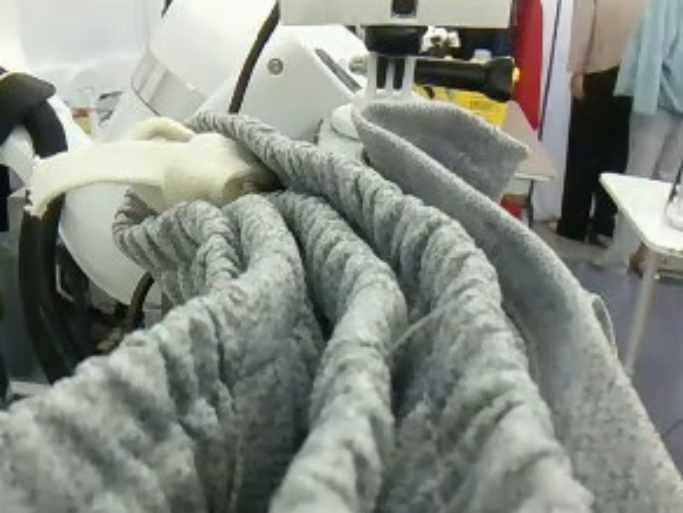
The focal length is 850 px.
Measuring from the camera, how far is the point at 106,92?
88.94 inches

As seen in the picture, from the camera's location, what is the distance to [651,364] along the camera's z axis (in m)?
3.057

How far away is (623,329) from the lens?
3.353 meters

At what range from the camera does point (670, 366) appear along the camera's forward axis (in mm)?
3066

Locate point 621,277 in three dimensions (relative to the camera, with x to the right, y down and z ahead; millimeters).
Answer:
(1334, 77, 3920)

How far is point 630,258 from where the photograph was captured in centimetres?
396.9

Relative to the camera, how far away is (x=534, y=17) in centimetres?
390.0

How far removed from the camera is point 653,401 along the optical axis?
9.191 ft

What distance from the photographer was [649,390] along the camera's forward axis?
287.2 centimetres

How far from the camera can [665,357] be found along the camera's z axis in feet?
10.328

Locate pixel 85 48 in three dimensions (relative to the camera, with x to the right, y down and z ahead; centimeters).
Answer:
(-70.2, -59.3, 225.3)
